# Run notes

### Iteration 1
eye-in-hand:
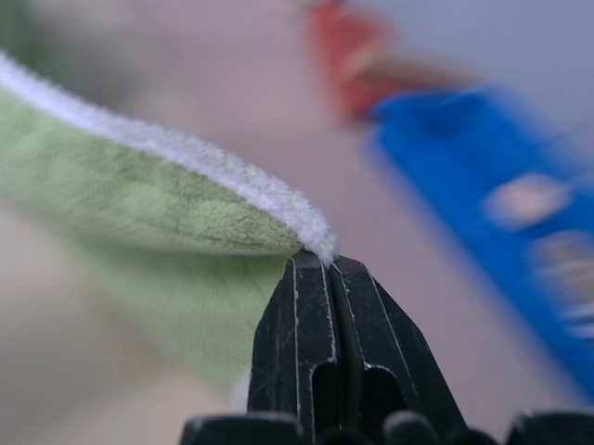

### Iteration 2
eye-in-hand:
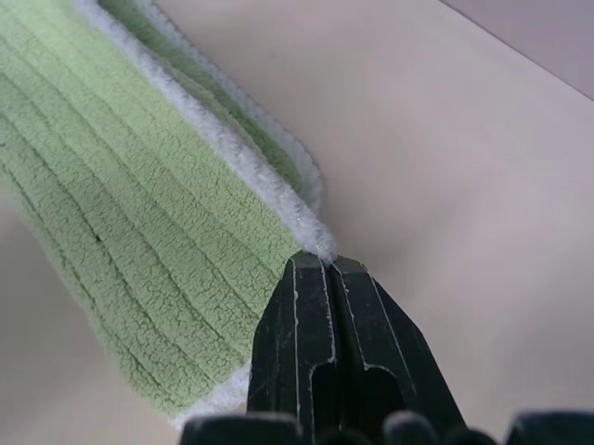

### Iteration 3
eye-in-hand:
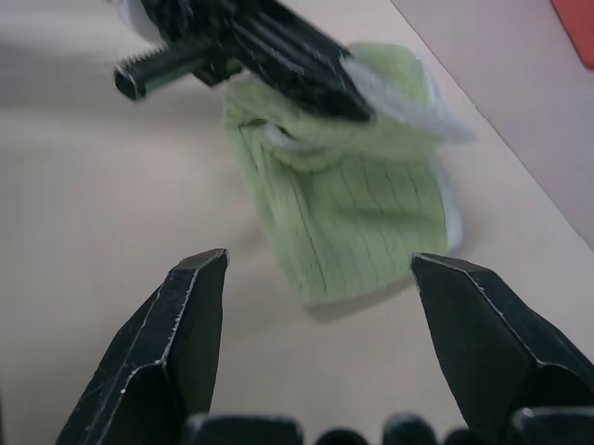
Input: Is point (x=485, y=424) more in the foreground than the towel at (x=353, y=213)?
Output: Yes.
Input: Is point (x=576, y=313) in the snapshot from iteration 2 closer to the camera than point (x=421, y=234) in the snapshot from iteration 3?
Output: Yes.
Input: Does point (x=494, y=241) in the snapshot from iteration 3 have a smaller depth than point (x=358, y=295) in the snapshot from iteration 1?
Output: No.
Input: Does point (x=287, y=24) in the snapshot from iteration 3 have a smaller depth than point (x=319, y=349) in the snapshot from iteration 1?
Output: No.
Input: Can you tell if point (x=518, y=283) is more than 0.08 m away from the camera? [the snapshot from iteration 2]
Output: Yes.
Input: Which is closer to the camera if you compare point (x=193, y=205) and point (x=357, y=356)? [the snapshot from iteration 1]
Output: point (x=357, y=356)
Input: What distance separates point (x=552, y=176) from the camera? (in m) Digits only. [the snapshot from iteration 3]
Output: 0.310
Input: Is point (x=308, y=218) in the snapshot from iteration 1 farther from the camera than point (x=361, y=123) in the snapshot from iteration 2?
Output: No.
